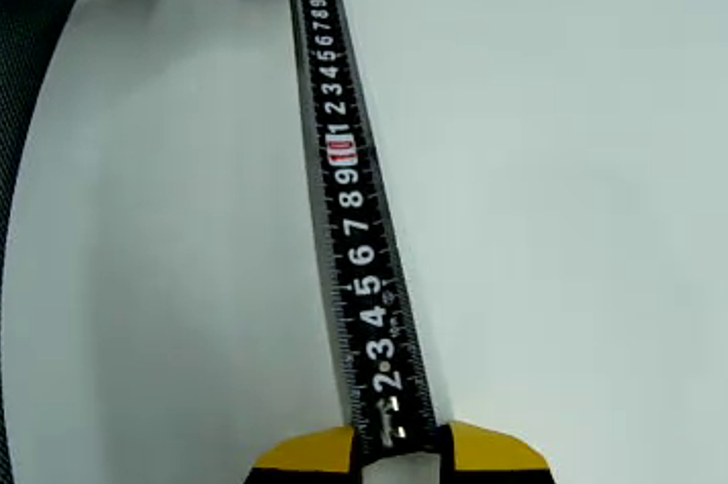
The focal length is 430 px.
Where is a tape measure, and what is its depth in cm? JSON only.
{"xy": [367, 303], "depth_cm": 11.9}
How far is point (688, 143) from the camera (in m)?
0.162
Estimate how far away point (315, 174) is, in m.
0.145
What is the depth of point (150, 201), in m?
0.157
